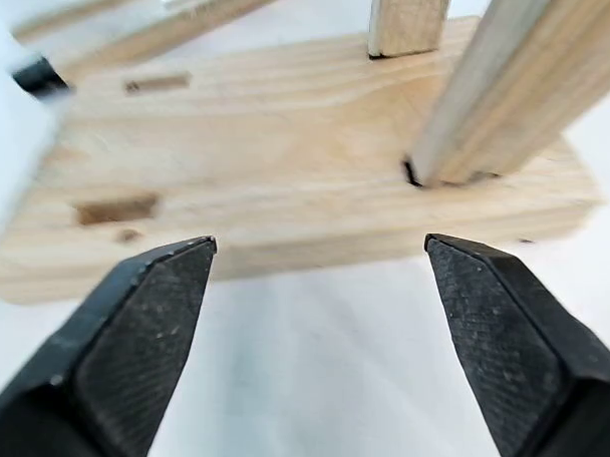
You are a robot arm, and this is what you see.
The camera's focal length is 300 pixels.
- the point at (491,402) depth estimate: 6.4 centimeters.
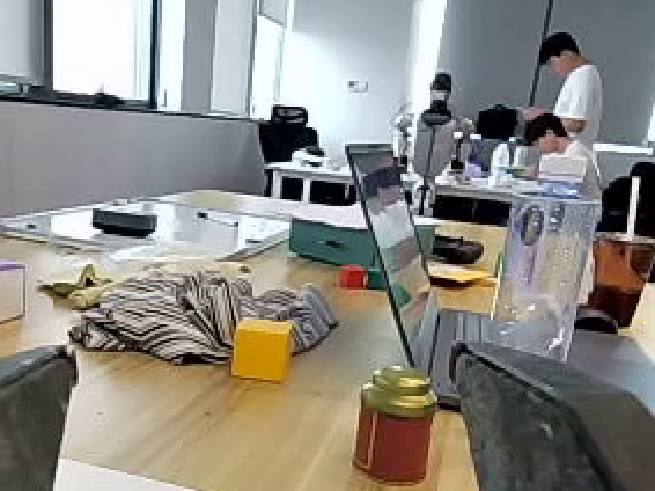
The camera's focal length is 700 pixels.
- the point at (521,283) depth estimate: 56.1 centimeters.
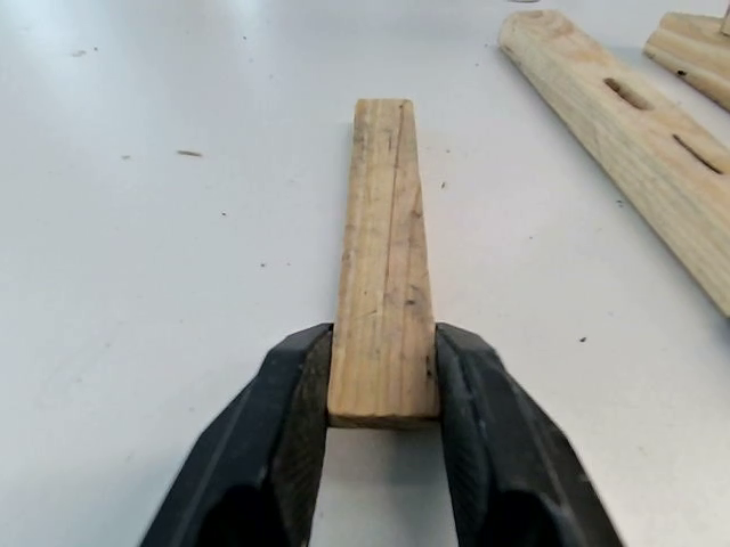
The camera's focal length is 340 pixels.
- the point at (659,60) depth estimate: 22.6 centimeters.
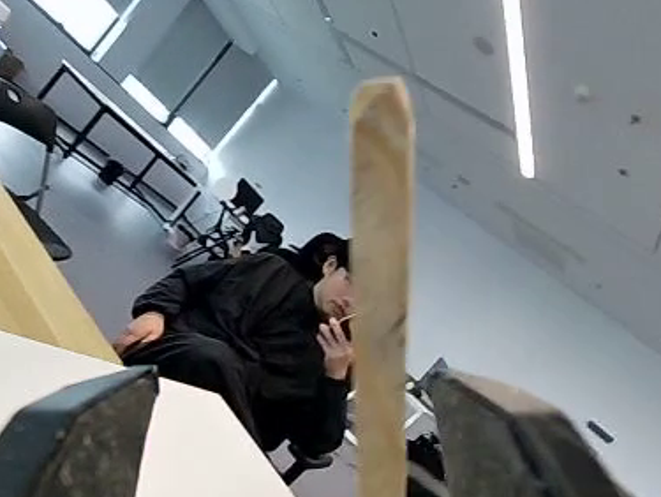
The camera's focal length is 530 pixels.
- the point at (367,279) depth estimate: 10.3 centimeters.
